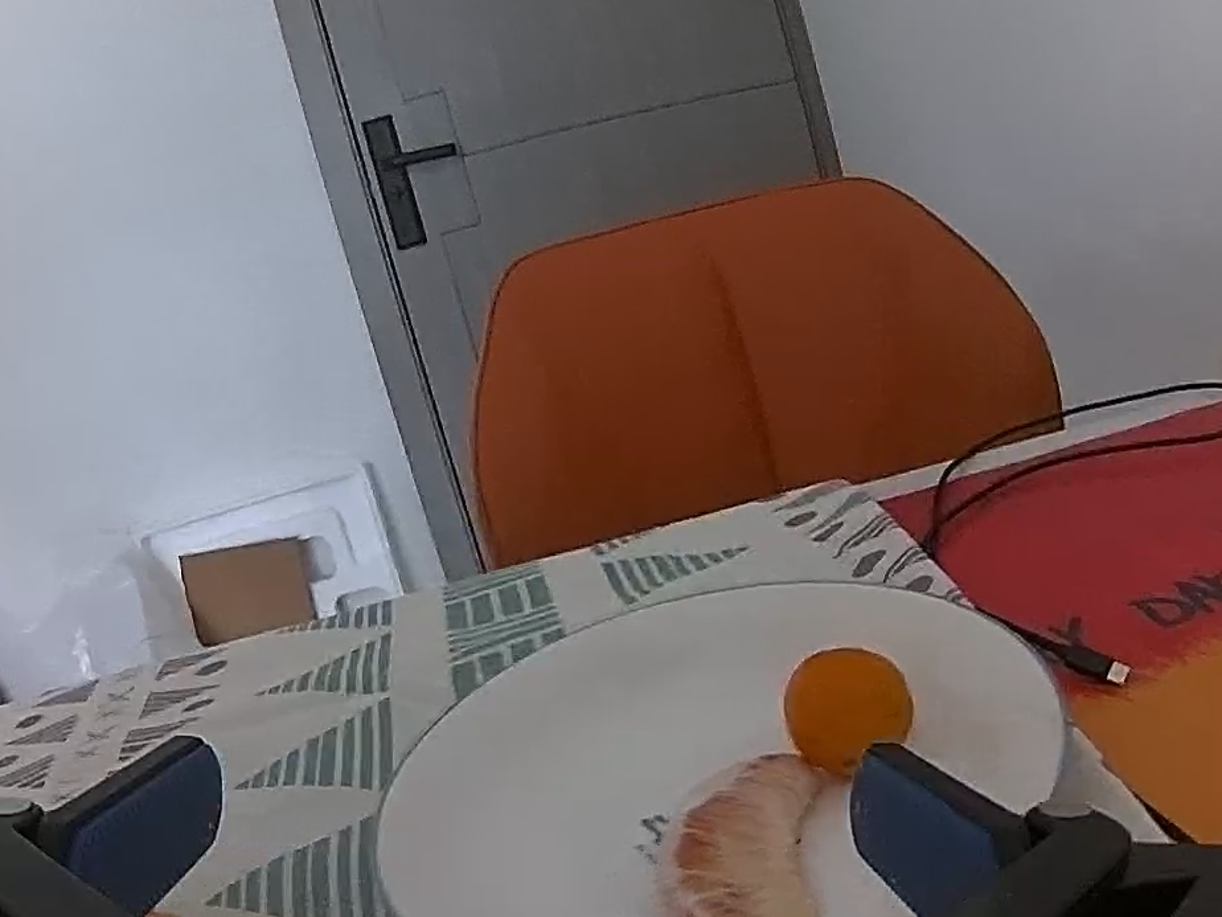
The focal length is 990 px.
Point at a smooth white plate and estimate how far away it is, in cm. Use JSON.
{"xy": [503, 830], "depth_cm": 30.6}
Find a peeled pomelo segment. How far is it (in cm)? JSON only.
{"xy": [742, 880], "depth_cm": 24.5}
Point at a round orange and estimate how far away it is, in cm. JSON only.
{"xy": [848, 708], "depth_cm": 27.9}
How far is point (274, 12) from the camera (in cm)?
151.5
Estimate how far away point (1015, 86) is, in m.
0.987
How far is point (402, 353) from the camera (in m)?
1.698
